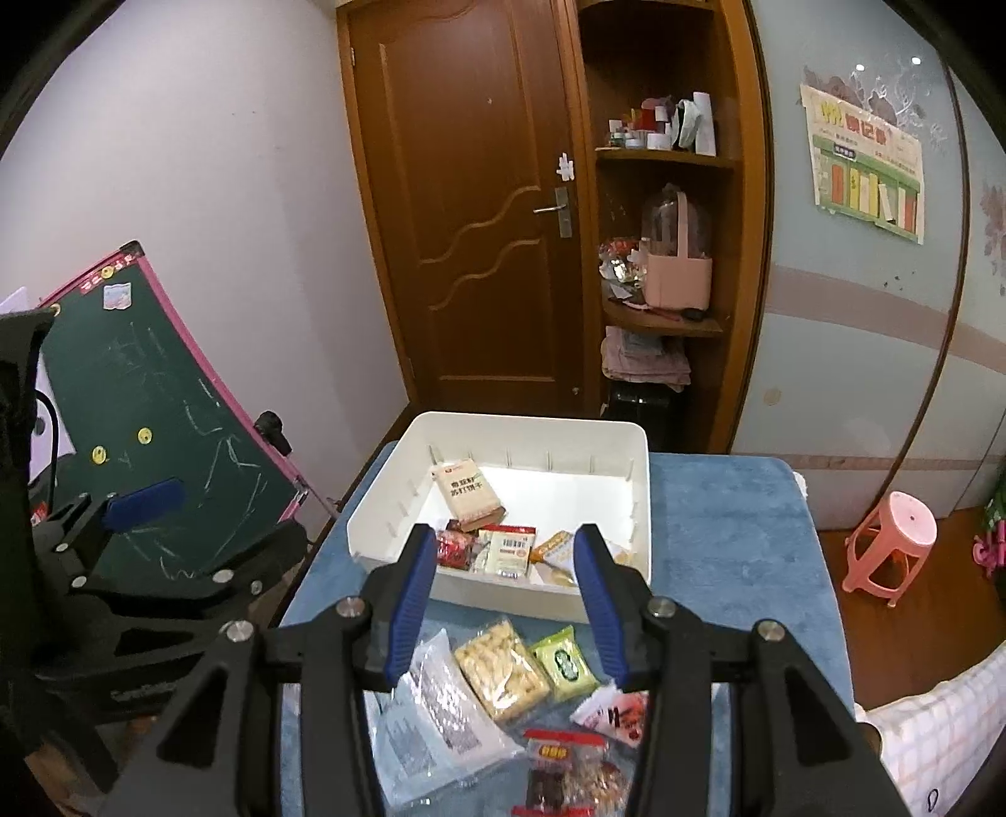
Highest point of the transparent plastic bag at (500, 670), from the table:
0.033 m
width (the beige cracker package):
0.062 m
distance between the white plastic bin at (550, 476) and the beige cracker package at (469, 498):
0.120 m
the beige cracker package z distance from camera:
0.494 m
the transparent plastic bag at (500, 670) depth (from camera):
0.300 m
